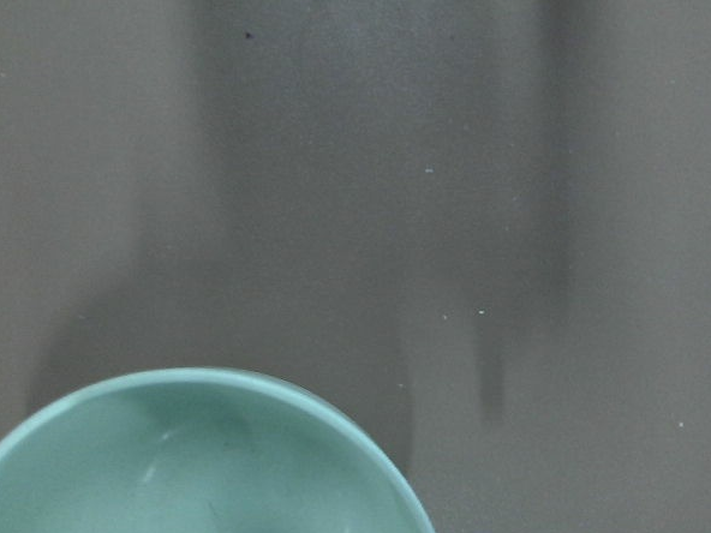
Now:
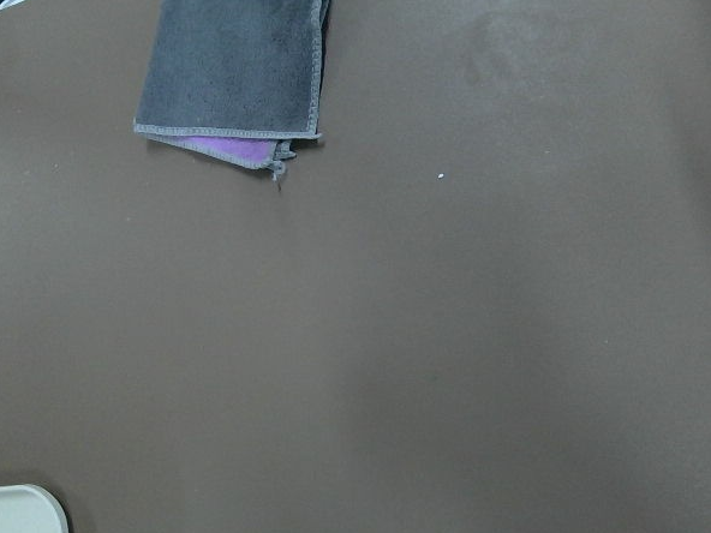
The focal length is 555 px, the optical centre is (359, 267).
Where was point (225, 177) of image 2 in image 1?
out of view
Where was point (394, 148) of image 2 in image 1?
out of view
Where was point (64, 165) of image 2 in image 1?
out of view
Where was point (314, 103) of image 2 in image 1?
out of view
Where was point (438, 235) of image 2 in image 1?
out of view
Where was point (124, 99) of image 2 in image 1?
out of view
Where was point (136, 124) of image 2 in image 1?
out of view
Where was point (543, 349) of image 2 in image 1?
out of view
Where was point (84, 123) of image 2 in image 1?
out of view
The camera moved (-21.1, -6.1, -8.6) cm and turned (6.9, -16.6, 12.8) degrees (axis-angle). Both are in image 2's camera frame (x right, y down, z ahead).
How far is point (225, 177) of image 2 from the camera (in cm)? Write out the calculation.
Match in image 1: out of view, so can't triangulate
Estimated depth ≈ 38.2 cm
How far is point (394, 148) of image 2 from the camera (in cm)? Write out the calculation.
Match in image 1: out of view, so can't triangulate
Estimated depth ≈ 34.9 cm
